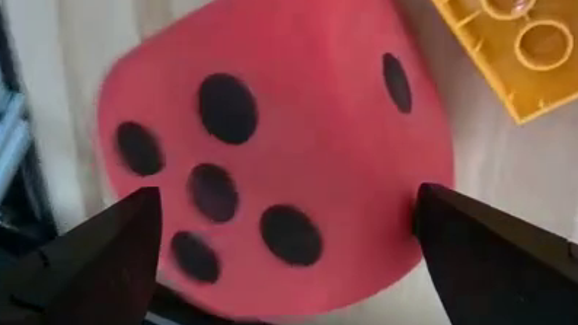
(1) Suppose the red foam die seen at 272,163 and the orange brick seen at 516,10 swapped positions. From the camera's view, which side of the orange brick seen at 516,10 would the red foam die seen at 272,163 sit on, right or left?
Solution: right
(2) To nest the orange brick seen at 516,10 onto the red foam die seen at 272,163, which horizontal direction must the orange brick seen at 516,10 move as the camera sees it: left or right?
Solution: left
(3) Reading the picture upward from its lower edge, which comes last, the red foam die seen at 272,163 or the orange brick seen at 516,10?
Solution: the orange brick
